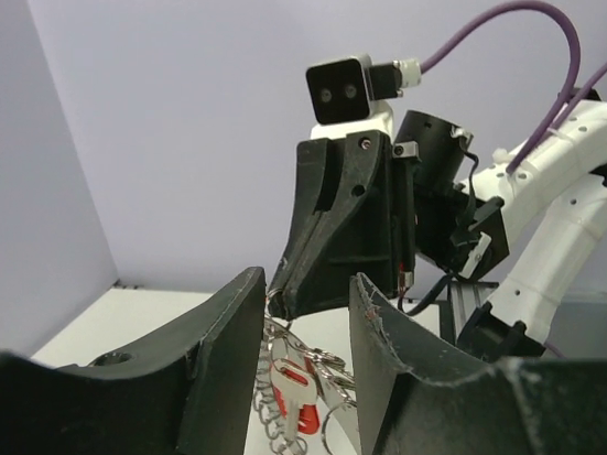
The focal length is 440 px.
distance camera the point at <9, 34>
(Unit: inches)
29.3
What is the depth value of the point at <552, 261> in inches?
17.8
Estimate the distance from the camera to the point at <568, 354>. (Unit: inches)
24.6
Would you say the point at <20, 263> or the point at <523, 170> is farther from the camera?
point at <20, 263>
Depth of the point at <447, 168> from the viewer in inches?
12.6
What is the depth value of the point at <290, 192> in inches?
32.3
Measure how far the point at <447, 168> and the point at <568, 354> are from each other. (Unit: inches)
18.9
